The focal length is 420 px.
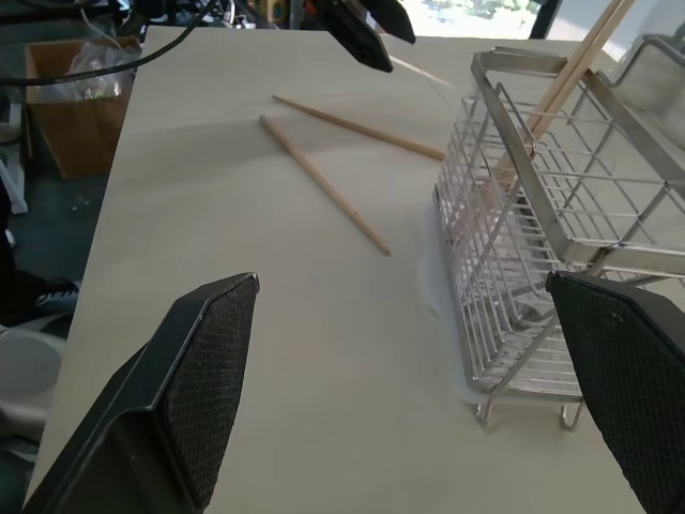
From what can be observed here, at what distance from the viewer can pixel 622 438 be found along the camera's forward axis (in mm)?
73

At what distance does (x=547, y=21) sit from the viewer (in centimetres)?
101.9

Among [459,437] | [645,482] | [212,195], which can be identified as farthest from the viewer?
[212,195]

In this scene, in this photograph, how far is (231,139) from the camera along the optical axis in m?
0.446

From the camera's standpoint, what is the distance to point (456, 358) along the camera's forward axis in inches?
11.33

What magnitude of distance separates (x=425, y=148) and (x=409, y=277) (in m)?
0.190

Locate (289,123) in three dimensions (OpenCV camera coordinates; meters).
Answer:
(-0.054, -0.151, 0.479)

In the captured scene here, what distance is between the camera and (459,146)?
1.124 ft

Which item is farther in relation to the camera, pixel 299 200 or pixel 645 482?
pixel 299 200

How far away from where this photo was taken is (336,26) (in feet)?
1.077

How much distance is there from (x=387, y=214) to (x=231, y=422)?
322 millimetres

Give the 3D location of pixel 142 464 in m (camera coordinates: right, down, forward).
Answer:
(-0.027, 0.028, 0.058)

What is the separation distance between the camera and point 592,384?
83mm

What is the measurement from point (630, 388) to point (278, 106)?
493mm

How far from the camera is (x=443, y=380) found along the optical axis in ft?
0.904

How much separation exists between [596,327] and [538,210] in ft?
0.404

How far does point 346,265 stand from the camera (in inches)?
13.36

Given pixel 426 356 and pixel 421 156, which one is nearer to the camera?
pixel 426 356

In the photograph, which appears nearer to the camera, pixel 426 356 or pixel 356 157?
pixel 426 356

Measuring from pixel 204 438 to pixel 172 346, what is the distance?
0.054ft

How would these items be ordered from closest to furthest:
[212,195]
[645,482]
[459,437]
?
[645,482], [459,437], [212,195]

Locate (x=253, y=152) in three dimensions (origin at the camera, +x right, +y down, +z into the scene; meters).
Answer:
(-0.087, -0.107, 0.434)

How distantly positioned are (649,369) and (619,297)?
0.050ft
